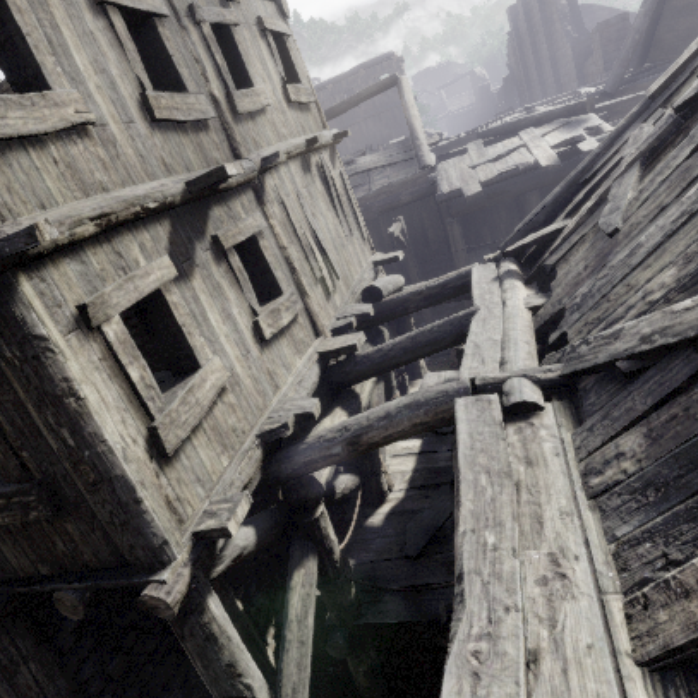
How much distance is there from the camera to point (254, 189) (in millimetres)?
7649

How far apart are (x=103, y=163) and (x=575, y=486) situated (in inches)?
188

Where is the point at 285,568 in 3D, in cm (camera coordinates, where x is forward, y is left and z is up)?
(991, 119, -401)

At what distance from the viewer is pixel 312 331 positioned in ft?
27.2

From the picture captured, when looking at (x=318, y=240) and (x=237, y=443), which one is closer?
(x=237, y=443)

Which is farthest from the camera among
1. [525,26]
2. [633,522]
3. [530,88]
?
[530,88]

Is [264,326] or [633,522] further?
[264,326]

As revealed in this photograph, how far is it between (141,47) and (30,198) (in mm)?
3534

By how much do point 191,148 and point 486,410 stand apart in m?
4.56

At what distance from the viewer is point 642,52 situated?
74.5 feet

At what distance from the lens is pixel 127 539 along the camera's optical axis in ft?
13.8

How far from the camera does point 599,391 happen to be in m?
4.43

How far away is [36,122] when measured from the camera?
4.26 m

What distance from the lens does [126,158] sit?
528 cm

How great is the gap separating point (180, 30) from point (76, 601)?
669 cm

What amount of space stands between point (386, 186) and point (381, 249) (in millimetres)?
2118

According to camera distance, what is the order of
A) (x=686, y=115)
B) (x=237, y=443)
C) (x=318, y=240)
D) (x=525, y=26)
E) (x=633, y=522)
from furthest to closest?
(x=525, y=26) → (x=318, y=240) → (x=686, y=115) → (x=237, y=443) → (x=633, y=522)

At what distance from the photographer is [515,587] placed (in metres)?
3.12

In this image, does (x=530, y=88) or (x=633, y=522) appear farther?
(x=530, y=88)

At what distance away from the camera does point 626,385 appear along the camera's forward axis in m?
4.17

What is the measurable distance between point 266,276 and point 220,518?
3.79 m

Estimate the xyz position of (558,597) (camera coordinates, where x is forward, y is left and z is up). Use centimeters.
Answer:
(307, -114, -137)

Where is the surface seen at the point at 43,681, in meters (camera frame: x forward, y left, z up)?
(5.24, 3.05, -3.30)
